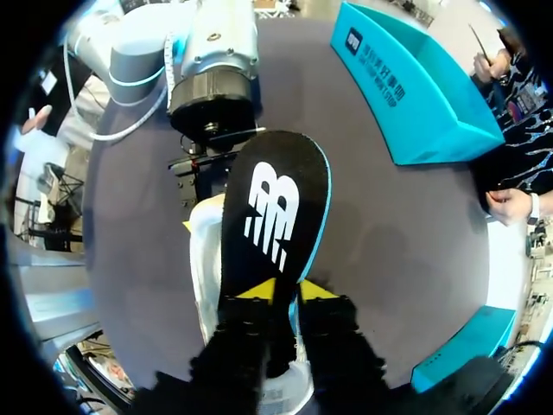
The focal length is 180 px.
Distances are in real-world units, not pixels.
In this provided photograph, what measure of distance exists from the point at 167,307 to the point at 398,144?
1.400 ft

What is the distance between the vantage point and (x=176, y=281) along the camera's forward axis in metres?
0.20

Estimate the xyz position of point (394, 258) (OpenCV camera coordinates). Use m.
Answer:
(0.156, 0.068, 0.231)

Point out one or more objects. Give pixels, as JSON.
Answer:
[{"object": "white fabric shoe", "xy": [205, 258]}]

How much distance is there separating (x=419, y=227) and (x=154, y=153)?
17.90 inches

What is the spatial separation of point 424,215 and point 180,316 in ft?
1.36

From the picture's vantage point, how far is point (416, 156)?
20.9 cm

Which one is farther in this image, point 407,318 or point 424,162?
point 424,162

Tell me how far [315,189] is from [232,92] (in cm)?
8.7

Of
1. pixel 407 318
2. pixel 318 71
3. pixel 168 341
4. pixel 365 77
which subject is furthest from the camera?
pixel 318 71

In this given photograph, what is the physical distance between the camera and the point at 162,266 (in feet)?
0.68

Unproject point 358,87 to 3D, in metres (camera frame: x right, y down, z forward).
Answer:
(0.136, -0.245, 0.276)

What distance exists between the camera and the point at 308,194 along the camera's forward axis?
0.305ft

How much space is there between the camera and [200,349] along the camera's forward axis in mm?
190

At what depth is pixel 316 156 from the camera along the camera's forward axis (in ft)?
0.30

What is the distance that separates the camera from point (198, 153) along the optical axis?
0.17 metres

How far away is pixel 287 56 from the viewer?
0.28 metres
